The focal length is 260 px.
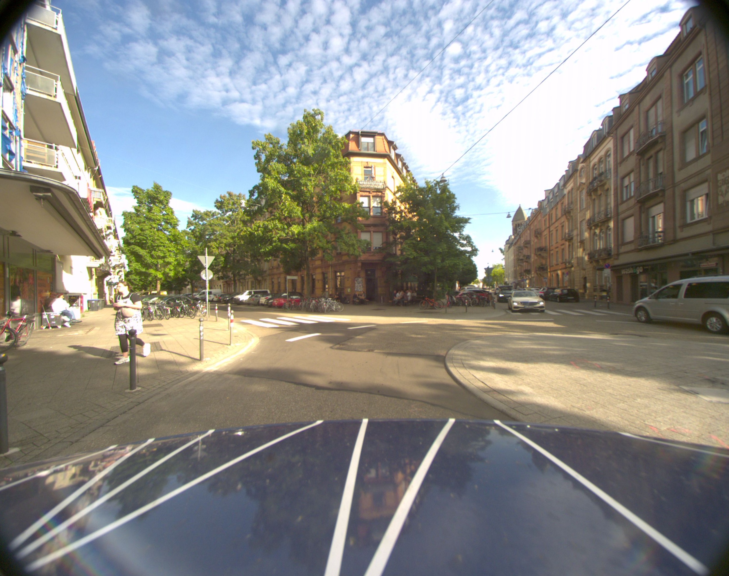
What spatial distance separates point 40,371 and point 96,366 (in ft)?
2.68

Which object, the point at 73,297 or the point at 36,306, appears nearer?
the point at 36,306

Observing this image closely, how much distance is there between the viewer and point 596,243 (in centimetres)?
2705

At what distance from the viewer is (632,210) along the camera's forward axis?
20.3m

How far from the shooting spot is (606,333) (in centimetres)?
856

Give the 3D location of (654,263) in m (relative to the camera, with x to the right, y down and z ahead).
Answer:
(19.94, -1.86, 17.66)

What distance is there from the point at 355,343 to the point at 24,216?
8742 millimetres

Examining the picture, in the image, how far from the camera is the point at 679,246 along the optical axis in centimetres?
1560

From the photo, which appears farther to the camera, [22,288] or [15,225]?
[22,288]

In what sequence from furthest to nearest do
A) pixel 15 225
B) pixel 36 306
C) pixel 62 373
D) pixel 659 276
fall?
pixel 659 276 > pixel 36 306 > pixel 15 225 > pixel 62 373

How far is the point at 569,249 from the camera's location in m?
34.3

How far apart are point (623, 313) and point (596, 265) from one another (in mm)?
16097

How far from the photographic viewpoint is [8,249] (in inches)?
320

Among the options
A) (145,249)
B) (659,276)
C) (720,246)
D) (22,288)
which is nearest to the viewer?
(22,288)

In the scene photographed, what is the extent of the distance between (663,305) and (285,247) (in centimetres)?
2271

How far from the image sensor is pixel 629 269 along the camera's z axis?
64.3ft

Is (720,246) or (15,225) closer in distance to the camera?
(15,225)

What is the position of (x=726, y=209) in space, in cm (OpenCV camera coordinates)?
(1763, -399, 1251)

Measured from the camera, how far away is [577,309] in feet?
57.5

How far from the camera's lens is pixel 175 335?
978 cm

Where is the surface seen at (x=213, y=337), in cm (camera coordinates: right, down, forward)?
(-543, 165, 914)

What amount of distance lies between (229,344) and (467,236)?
16719 millimetres

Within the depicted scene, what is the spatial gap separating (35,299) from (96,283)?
22.4 metres
